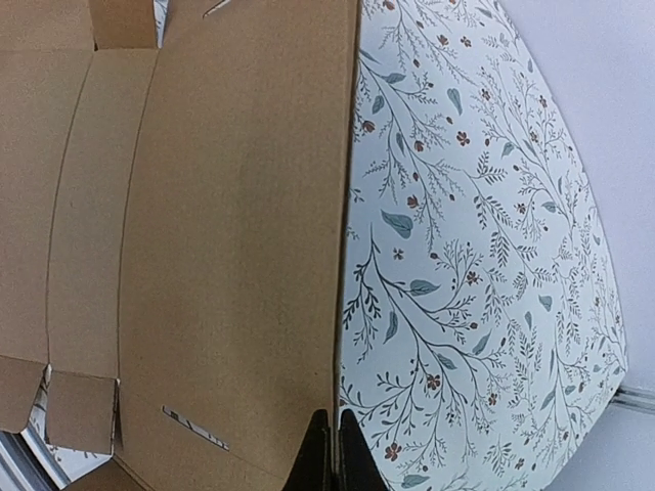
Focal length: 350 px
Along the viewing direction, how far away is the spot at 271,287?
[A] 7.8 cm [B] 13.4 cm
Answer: [B] 13.4 cm
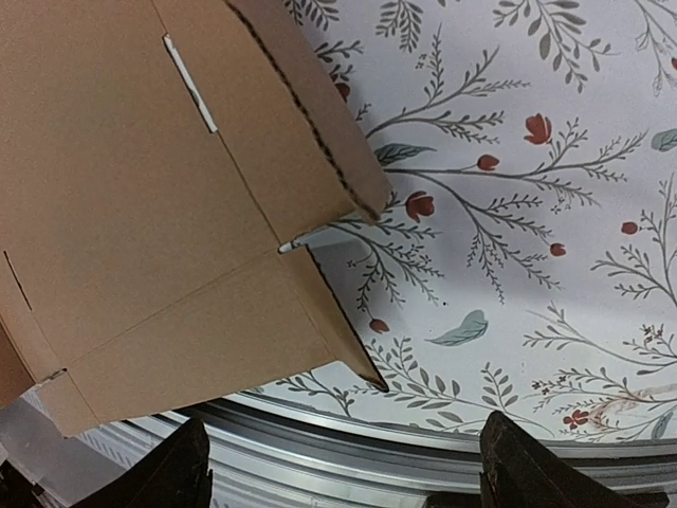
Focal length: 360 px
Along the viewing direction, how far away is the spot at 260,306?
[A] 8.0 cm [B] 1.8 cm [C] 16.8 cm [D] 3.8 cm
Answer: [C] 16.8 cm
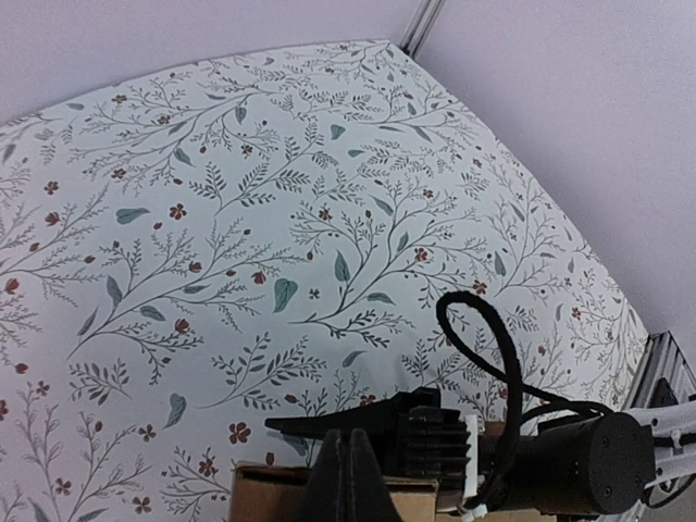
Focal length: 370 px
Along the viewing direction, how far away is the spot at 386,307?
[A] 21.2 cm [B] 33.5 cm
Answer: [B] 33.5 cm
